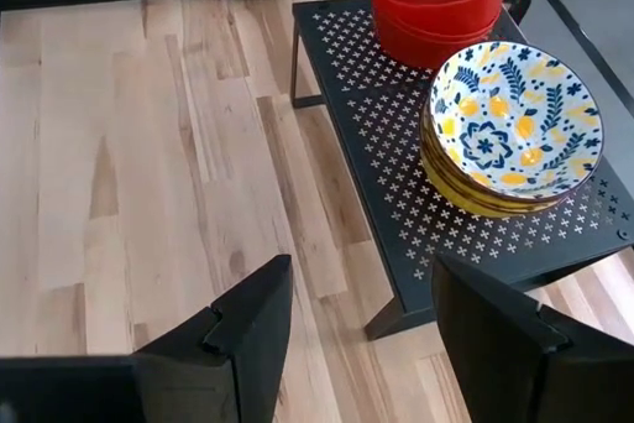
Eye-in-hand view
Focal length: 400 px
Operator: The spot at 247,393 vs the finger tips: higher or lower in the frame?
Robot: The spot at 247,393 is lower in the frame.
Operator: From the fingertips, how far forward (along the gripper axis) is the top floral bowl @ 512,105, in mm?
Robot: 222 mm forward.
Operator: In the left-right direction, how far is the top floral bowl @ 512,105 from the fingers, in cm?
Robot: Roughly 13.1 cm right.
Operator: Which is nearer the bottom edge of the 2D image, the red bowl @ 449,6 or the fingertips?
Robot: The fingertips are nearer the bottom of the 2D image than the red bowl @ 449,6.
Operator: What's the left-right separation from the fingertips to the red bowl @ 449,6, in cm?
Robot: Should be 8.8 cm right.
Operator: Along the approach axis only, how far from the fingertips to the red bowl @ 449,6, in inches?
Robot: 10.6 in along the approach axis.
